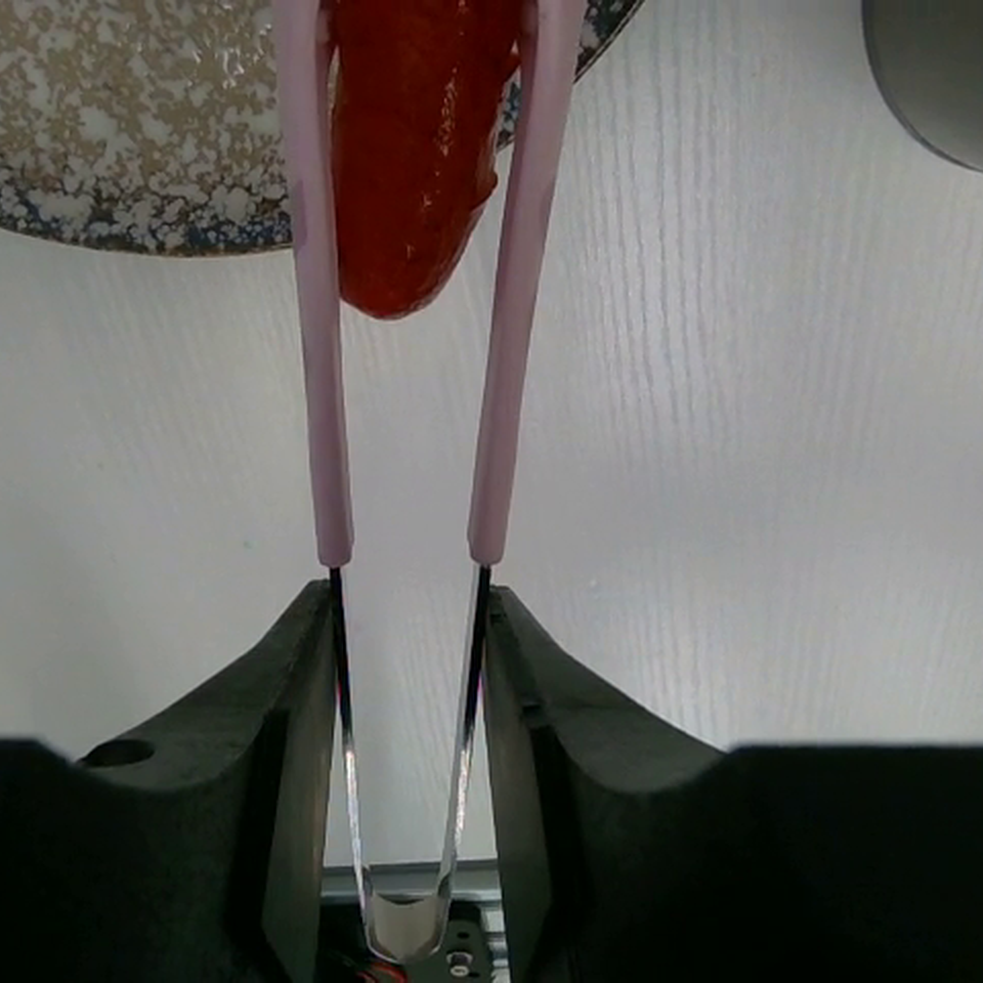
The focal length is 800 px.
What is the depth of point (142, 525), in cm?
28.5
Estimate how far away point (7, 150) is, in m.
0.205
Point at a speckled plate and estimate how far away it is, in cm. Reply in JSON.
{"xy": [103, 123], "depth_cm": 20.3}
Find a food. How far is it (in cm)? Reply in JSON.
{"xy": [426, 66], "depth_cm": 10.5}
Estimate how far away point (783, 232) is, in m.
0.216
